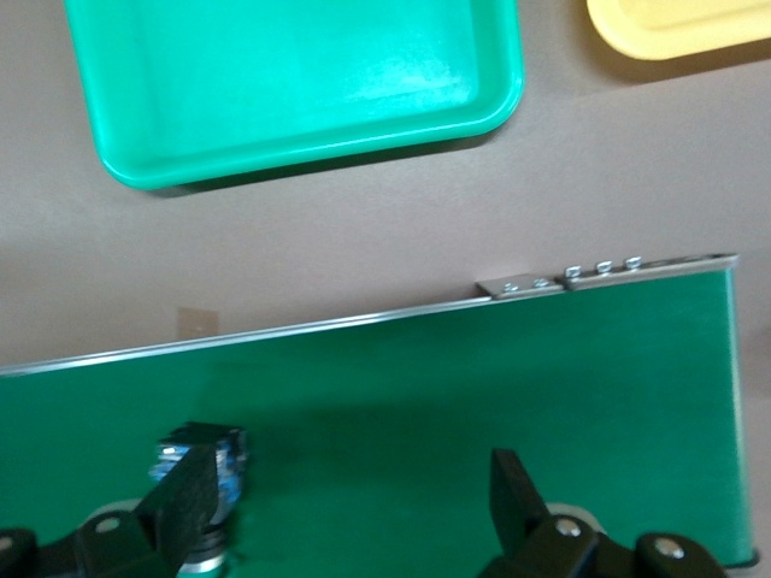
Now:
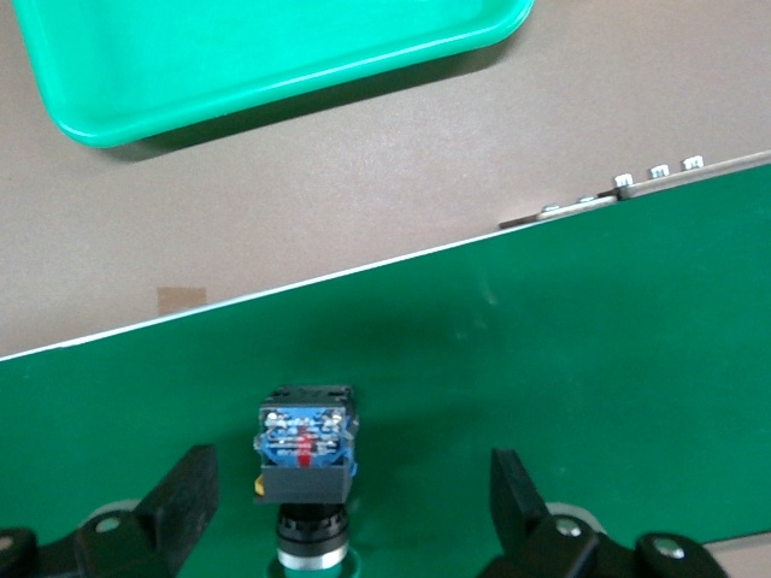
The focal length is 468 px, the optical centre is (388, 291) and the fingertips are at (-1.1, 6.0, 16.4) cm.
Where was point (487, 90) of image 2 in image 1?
[475, 166]
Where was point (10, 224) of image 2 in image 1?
[56, 241]
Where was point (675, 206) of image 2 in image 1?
[608, 300]
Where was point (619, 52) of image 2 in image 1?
[594, 144]
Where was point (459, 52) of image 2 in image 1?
[451, 138]
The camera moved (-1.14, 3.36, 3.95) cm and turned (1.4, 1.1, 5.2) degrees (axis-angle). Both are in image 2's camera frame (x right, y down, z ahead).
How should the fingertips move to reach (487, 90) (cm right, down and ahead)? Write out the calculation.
In image 1: (475, 166)
Lens distortion: small
Without the rotation = (475, 166) rotated by (-1.4, -1.1, -5.2) degrees = (454, 172)
Shift in y = 172 - 90 = 82 px
Pixels from centre = 172 - 291 = -119 px
Depth = (focal length * move down - pixels from centre * move ahead) / shift = (468 * 3.36 - (-119) * 3.95) / 82 = (1572.48 - (-470.05)) / 82 = 2042.53 / 82 = 24.9 cm
Right of the camera = (x - centre x) * depth / focal length = (487 - 388) * 24.9 / 468 = 5.3 cm
Down from the camera = (y - centre y) * depth / focal length = (90 - 291) * 24.9 / 468 = -10.7 cm
Offset = (right, down, depth) - fingertips = (5.3, -10.7, 24.9) - (-1.1, 6.0, 16.4) = (6.4, -16.7, 8.5) cm
Is that point where the fingertips would close? no
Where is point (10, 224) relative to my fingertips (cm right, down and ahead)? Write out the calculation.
In image 1: (56, 241)
Lens distortion: small
Without the rotation = (56, 241) rotated by (-1.4, -1.1, -5.2) degrees = (40, 283)
Shift in y = 283 - 224 = 59 px
Pixels from centre = 283 - 291 = -8 px
Depth = (focal length * move down - pixels from centre * move ahead) / shift = (468 * 3.36 - (-8) * 3.95) / 59 = (1572.48 - (-31.6)) / 59 = 1604.08 / 59 = 27.2 cm
Right of the camera ≈ -22.3 cm
Down from the camera ≈ -3.9 cm
Offset = (right, down, depth) - fingertips = (-22.3, -3.9, 27.2) - (-1.1, 6.0, 16.4) = (-21.2, -9.9, 10.8) cm
Is that point where the fingertips would close? no
